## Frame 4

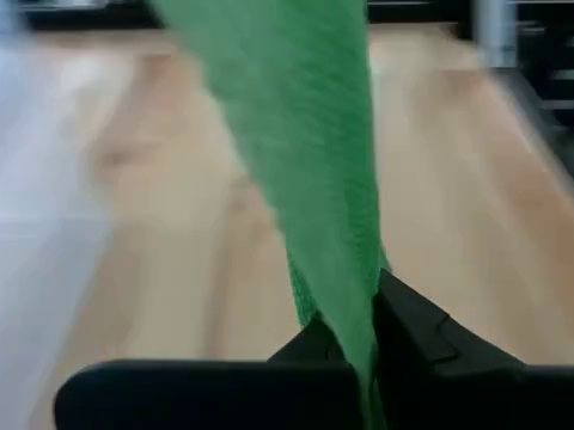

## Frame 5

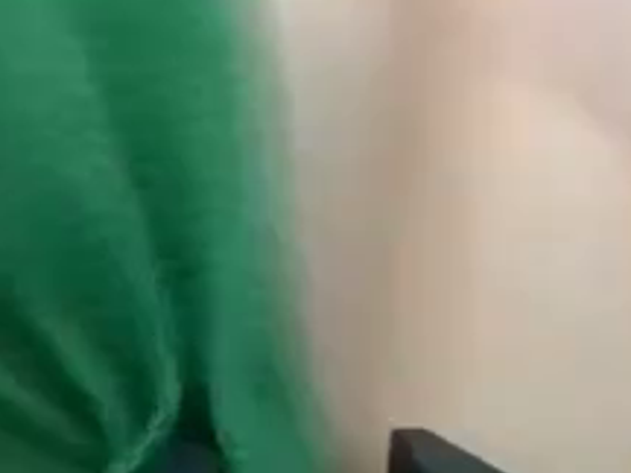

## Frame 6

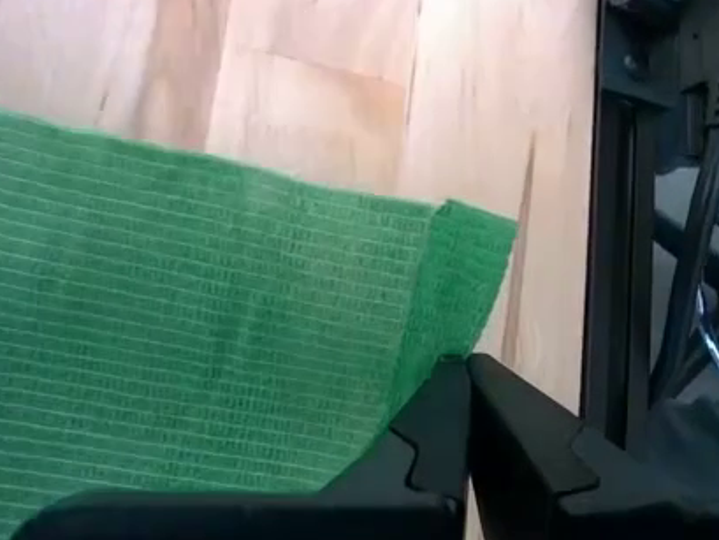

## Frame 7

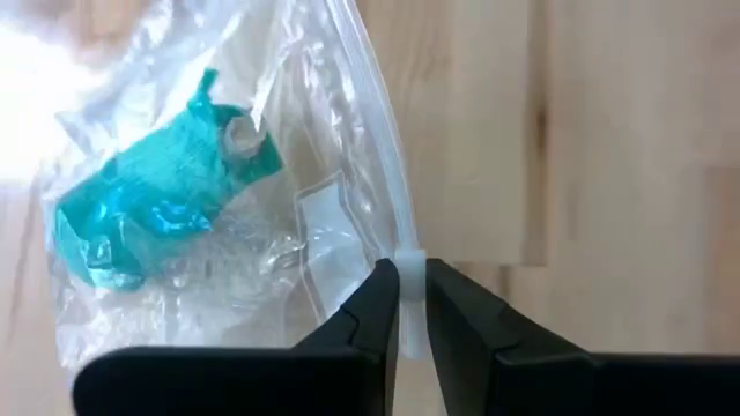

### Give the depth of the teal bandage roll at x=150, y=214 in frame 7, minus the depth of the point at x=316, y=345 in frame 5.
3.7cm

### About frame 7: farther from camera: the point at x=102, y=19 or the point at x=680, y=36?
the point at x=102, y=19

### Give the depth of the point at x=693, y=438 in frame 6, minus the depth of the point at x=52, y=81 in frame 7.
23.3cm

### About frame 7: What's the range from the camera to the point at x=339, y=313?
approximately 7.1cm

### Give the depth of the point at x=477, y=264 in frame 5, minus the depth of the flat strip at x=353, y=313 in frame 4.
6.0cm

